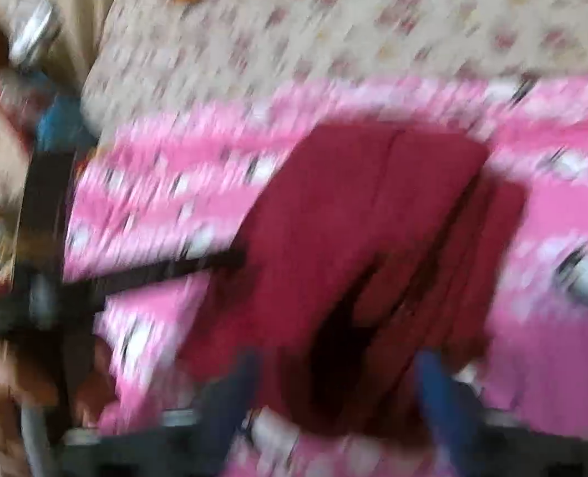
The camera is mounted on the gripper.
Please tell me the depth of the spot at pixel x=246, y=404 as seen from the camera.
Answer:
It's roughly 4 inches from the lens.
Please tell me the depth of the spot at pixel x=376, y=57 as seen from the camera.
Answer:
It's roughly 14 inches from the lens.
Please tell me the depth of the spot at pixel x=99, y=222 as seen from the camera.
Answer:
It's roughly 24 inches from the lens.
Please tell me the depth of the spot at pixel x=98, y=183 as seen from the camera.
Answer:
It's roughly 25 inches from the lens.
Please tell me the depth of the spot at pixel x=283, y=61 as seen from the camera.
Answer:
It's roughly 17 inches from the lens.
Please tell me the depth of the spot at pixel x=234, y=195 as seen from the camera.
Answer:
It's roughly 18 inches from the lens.
